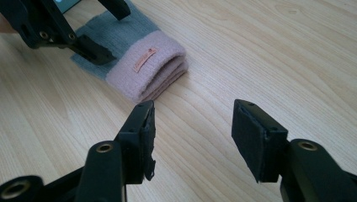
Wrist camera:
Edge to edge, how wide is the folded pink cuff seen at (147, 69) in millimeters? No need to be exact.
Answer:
77 millimeters
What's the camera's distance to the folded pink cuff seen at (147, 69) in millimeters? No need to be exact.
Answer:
180 millimeters
